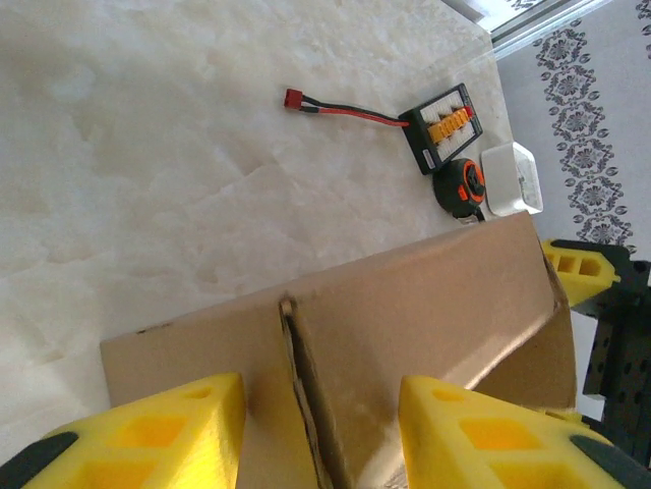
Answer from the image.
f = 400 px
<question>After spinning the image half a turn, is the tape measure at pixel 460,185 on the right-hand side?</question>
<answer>no</answer>
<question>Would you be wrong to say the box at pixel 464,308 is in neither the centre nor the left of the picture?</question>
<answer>no</answer>
